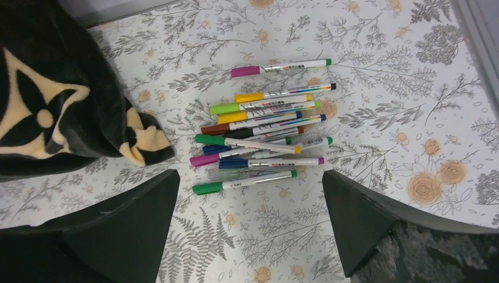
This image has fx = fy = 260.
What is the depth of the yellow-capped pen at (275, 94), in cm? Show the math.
Actual size ~ 14.0 cm
Endpoints: (235, 99), (336, 87)
Apparent size = sqrt((336 - 235)**2 + (99 - 87)**2) = 102 px
Depth = focal length * actual size / apparent size = 260 * 14.0 / 102 = 35.7 cm
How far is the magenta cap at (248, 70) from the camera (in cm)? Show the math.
Actual size ~ 4.2 cm
Endpoints: (230, 73), (260, 69)
Apparent size = sqrt((260 - 230)**2 + (73 - 69)**2) = 30 px
Depth = focal length * actual size / apparent size = 260 * 4.2 / 30 = 36.4 cm
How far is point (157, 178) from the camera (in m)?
0.126
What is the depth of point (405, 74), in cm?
34.5
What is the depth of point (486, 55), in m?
0.337
